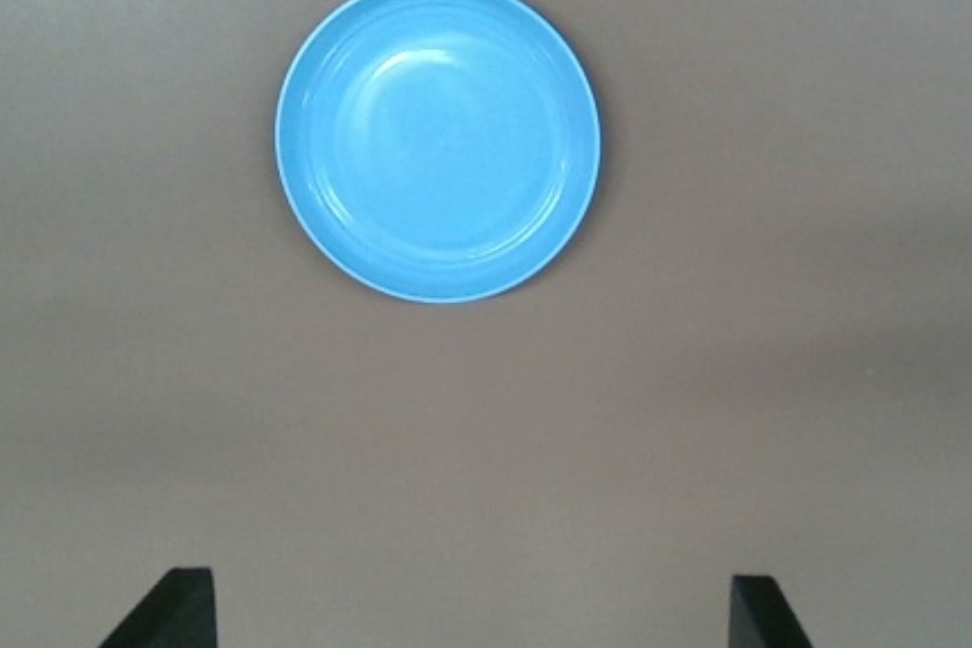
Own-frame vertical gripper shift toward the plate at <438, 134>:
up
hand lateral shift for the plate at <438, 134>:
left by 4.8 centimetres
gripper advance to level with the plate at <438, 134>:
40.3 centimetres
